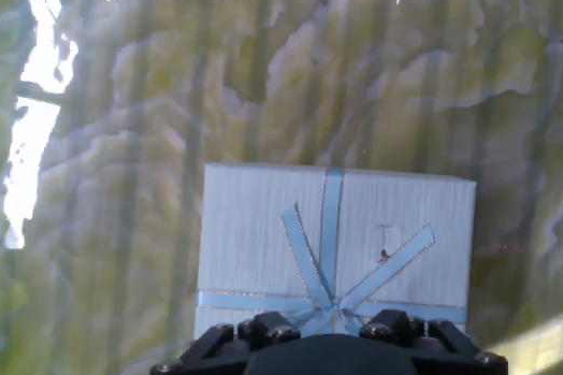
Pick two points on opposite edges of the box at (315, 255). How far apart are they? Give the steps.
Real span ≈ 14.0 cm
Edges: (201, 249), (468, 263)
Span in pixels = sqrt((468 - 201)^2 + (263 - 249)^2) = 267 px
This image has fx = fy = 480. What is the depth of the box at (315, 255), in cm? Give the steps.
Distance = focal length * real span / span in pixels = 480 * 14.0 / 267 = 25.2 cm
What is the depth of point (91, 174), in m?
0.322
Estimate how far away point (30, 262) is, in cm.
32.4
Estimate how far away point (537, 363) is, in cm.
33.2
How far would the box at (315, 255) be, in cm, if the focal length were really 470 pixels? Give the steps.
Distance = focal length * real span / span in pixels = 470 * 14.0 / 267 = 24.6 cm
